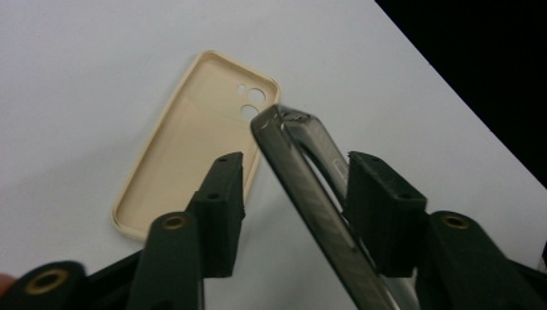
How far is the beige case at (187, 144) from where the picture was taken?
218 mm.

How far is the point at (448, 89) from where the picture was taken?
385 mm.

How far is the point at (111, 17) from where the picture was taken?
240 mm.

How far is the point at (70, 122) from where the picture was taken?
194 mm.

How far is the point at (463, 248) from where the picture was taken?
60 mm.

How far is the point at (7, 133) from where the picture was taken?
177 mm.

